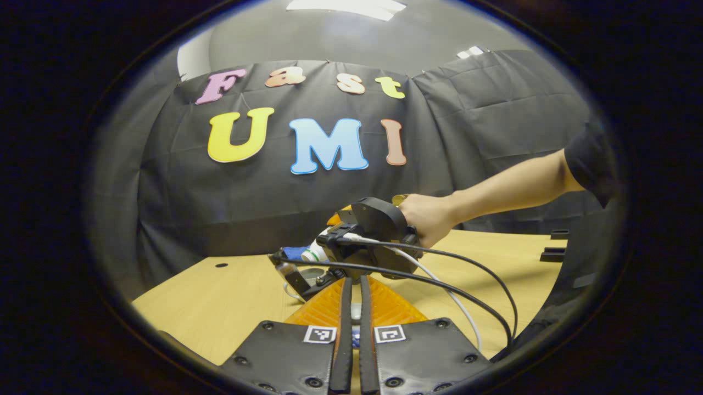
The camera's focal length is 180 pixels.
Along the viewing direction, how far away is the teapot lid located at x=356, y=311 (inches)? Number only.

3.0

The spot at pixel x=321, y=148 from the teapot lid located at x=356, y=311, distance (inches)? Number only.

32.1

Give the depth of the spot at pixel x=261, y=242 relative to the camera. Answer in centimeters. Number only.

68.9

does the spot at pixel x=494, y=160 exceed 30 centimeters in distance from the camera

yes

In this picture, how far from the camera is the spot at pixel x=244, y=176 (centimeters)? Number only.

67.2

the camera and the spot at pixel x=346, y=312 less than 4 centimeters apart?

no

